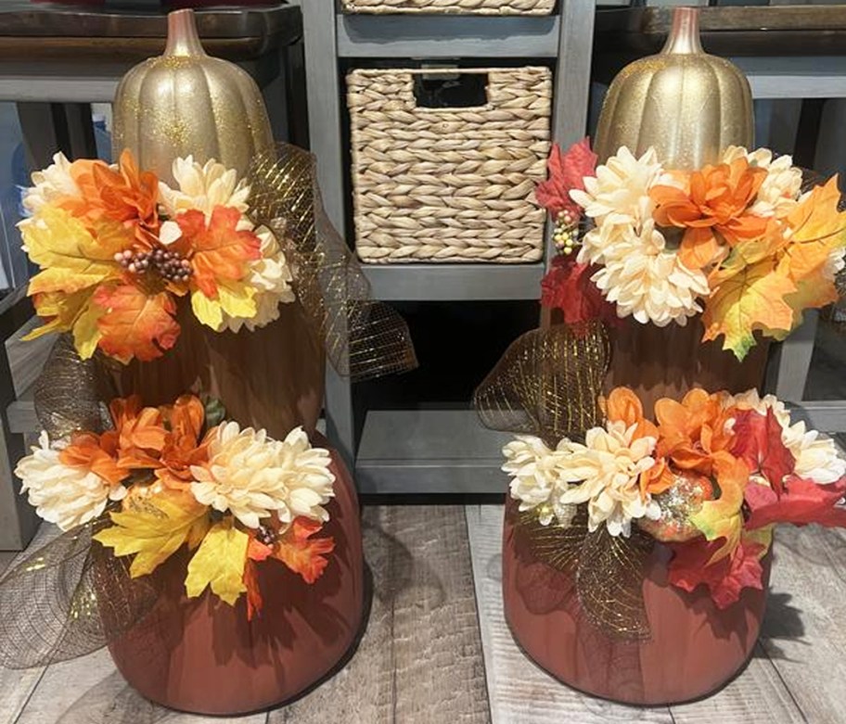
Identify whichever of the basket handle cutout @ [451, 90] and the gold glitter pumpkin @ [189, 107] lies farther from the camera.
basket handle cutout

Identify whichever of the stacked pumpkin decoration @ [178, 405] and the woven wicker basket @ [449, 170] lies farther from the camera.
woven wicker basket

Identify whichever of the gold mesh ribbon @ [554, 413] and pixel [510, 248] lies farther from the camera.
pixel [510, 248]

